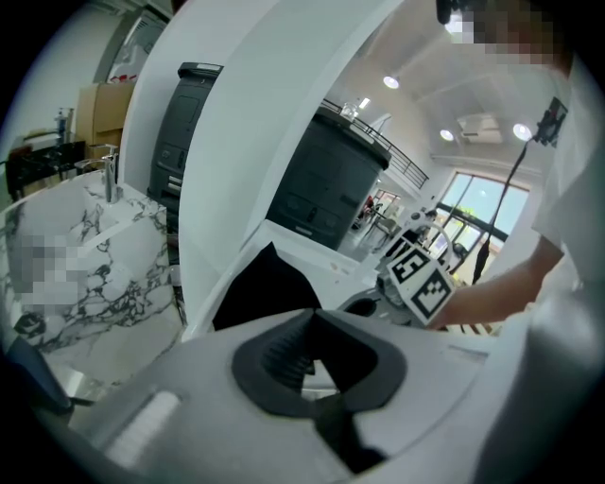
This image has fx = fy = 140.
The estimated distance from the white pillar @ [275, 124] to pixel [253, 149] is 7.1 centimeters.
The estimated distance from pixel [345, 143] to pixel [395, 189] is 641.0 centimeters.
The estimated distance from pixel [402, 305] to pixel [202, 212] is 47.7 centimeters.
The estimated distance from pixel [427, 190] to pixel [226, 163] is 755.2 centimeters.
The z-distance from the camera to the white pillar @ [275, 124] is 24.2 centimeters.
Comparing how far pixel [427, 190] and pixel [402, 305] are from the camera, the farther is pixel [427, 190].
